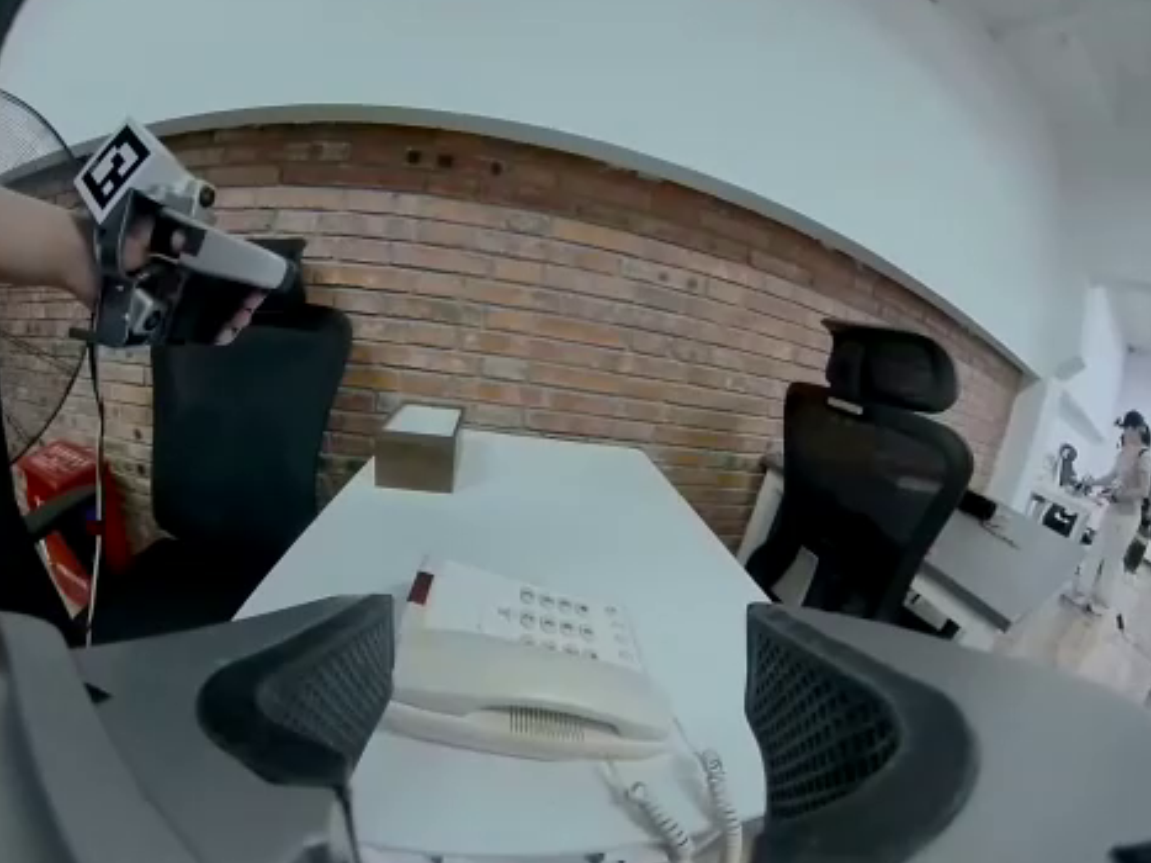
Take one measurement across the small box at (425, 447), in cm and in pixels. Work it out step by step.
Actual span ~ 13.0 cm
Endpoints: (375, 443), (456, 450)
Span in the image = sqrt((456 - 375)**2 + (450 - 443)**2) = 81 px
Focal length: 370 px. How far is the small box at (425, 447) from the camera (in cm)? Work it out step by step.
Distance = focal length * actual span / span in the image = 370 * 13.0 / 81 = 59.4 cm
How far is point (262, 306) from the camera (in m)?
0.641
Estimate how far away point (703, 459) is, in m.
1.079
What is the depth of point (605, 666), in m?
0.240
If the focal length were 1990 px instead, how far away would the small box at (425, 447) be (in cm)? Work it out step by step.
Distance = focal length * actual span / span in the image = 1990 * 13.0 / 81 = 319.4 cm
